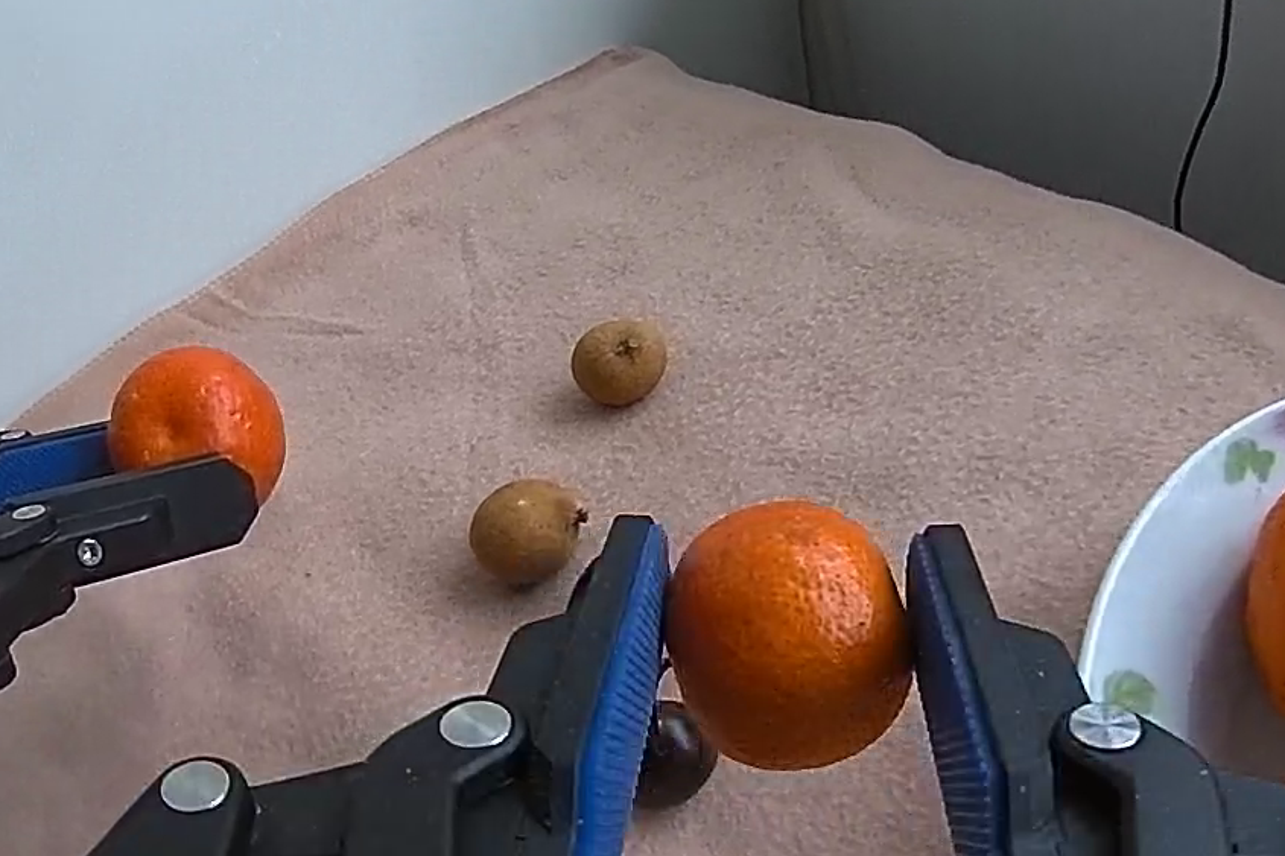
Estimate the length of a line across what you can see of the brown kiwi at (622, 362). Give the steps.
Actual size ≈ 2.8 cm
Opposite edges: (571, 362), (666, 362)
Apparent size = 666 - 571 = 95 px
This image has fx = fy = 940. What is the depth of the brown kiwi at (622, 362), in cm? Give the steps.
Distance = focal length × actual size / apparent size = 940 × 2.8 / 95 = 27.7 cm
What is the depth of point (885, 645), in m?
0.111
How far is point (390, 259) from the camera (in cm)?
35.2
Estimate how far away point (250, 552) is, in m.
0.240
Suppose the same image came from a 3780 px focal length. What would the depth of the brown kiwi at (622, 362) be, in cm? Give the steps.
Distance = focal length × actual size / apparent size = 3780 × 2.8 / 95 = 111.4 cm
